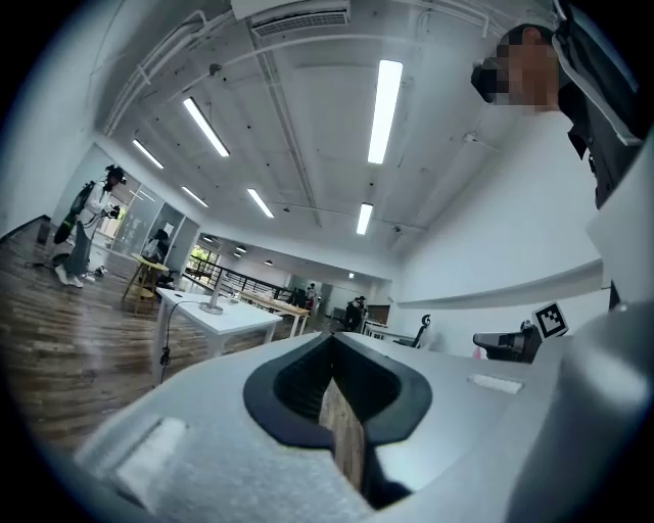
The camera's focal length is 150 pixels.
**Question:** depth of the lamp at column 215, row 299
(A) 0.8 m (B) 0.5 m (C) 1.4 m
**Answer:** (A)

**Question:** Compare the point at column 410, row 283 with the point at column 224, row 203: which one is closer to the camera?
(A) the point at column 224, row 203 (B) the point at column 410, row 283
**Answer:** (B)

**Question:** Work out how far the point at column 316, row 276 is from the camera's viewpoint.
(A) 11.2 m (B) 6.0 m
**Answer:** (B)

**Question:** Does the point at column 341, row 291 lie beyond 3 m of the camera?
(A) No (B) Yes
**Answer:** (B)

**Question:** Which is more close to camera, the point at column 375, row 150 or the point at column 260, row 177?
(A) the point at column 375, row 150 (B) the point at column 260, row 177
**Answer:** (A)

